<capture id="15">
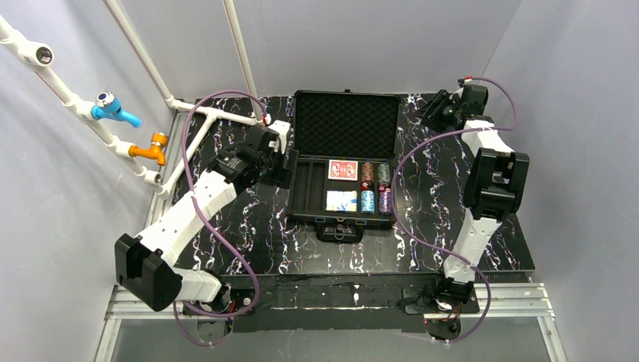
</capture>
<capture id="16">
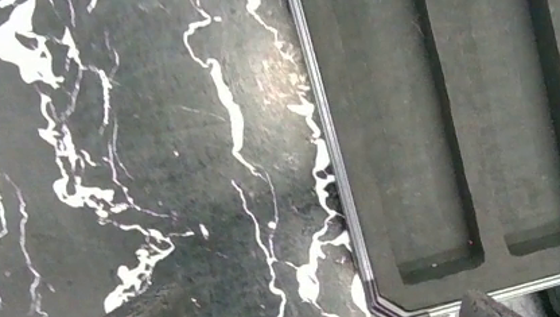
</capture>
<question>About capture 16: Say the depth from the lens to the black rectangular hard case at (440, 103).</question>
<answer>~277 millimeters.</answer>
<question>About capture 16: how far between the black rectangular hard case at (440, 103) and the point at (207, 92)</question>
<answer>~121 millimeters.</answer>
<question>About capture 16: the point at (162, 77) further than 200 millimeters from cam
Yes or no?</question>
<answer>Yes.</answer>
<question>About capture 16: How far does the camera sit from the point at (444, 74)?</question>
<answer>~264 millimeters.</answer>
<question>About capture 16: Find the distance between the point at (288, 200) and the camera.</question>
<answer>~317 millimeters.</answer>
